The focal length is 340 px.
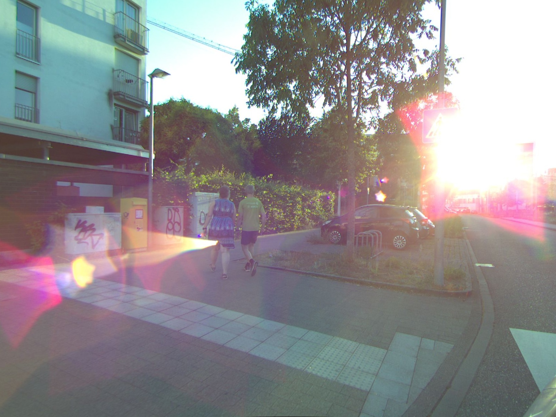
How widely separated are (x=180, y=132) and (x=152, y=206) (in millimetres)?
7006

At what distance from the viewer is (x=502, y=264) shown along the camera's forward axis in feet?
29.5

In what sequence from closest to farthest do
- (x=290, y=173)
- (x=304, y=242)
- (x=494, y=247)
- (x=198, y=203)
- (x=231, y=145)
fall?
(x=198, y=203) < (x=304, y=242) < (x=494, y=247) < (x=231, y=145) < (x=290, y=173)

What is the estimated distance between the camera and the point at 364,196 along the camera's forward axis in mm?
59061

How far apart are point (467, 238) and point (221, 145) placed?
495 inches

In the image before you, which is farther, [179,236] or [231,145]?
[231,145]

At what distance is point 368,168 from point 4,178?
2871 centimetres

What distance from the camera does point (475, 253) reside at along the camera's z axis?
36.7 ft

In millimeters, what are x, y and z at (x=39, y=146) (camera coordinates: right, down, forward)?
(-5006, -1253, 7415)

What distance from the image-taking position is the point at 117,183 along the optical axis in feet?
28.5

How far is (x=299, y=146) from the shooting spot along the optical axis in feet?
64.7

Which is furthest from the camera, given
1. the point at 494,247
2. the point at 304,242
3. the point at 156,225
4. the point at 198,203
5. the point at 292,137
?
the point at 292,137

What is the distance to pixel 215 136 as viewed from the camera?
1645 centimetres

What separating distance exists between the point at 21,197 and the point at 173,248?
3513mm

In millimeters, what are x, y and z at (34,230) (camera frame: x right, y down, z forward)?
(-4829, 412, 7029)

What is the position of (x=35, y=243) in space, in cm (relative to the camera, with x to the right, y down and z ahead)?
(-474, 66, 693)

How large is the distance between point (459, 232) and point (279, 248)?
1150 cm

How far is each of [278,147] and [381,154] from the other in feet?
19.1

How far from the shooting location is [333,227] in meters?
12.9

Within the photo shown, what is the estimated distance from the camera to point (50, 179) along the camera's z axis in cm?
727

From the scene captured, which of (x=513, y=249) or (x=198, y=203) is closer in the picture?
(x=198, y=203)

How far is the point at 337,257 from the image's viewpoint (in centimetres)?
847

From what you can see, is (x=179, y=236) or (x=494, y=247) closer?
(x=179, y=236)
